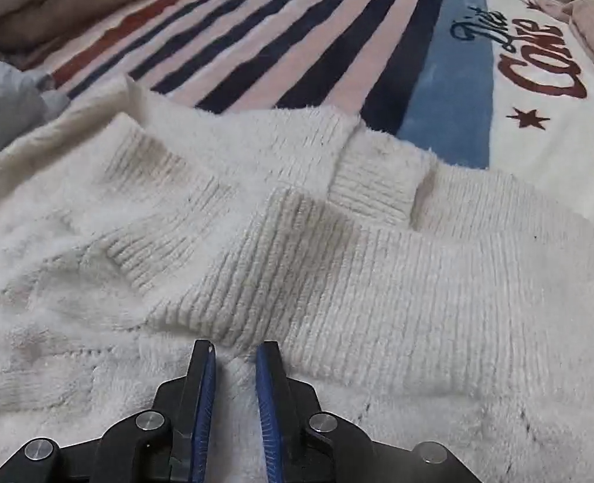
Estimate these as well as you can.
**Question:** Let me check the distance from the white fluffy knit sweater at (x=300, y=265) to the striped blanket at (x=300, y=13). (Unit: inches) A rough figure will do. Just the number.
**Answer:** 16

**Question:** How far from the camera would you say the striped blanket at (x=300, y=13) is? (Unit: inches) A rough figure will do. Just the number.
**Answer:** 16

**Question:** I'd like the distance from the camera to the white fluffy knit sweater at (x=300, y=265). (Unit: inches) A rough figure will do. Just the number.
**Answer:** 5

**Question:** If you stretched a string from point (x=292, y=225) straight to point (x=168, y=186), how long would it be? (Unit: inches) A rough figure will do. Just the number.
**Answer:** 3

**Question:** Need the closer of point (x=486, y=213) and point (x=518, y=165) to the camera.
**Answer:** point (x=486, y=213)

